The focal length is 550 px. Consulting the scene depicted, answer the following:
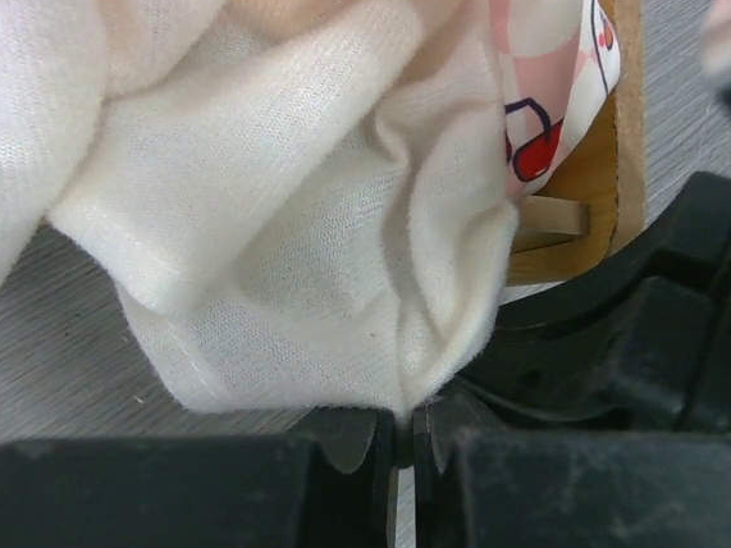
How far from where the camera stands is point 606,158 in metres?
0.14

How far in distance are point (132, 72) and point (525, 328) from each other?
0.10 m

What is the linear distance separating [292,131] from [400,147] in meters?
0.02

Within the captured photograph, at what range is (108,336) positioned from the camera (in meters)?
0.20

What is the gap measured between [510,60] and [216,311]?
68mm

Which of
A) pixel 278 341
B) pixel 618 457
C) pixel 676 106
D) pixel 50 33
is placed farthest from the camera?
pixel 676 106

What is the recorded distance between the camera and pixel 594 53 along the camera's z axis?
0.354 ft

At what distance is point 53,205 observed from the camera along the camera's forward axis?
0.305 feet

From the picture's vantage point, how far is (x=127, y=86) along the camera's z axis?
8.9cm

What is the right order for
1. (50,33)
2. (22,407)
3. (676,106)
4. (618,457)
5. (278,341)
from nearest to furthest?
(618,457), (50,33), (278,341), (22,407), (676,106)

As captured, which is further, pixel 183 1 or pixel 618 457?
pixel 183 1

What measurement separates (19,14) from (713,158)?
12.71 inches

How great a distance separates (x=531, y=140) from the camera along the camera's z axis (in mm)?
104

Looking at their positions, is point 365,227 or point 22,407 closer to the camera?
point 365,227

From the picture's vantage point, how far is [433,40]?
9.7 centimetres

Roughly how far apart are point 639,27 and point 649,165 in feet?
0.51

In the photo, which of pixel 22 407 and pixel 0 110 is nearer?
pixel 0 110

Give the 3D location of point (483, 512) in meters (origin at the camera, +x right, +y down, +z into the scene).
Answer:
(0.007, 0.014, 0.031)

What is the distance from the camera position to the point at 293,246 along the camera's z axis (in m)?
0.10

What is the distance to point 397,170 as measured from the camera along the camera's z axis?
9.5cm

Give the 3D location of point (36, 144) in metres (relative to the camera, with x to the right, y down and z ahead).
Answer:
(-0.047, -0.019, 0.084)

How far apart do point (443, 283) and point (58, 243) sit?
156 millimetres

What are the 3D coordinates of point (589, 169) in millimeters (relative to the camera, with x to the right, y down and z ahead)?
(60, -28, 144)
